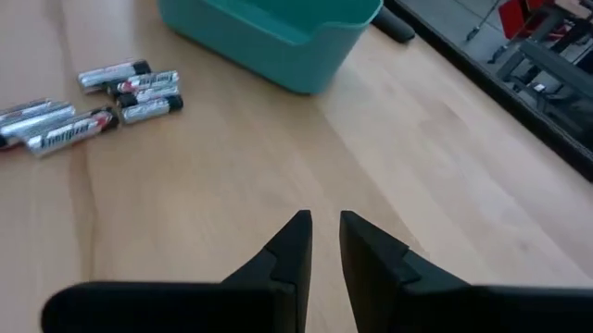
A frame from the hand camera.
Please determine how far apart the teal bin seen at [297, 32] and the silvery battery seen at [67, 132] are. Answer: Somewhere around 274 millimeters.
In the real world, how wide is the silvery battery seen at [67, 132]? Answer: I'd estimate 14 millimeters.
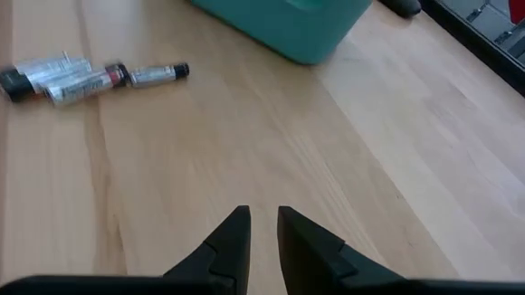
Please determine how far apart the battery seen at [81, 85] and the teal bin seen at [302, 27] are. Answer: Somewhere around 172 millimeters.
In the real world, how wide is the battery seen at [81, 85]? Answer: I'd estimate 15 millimeters.
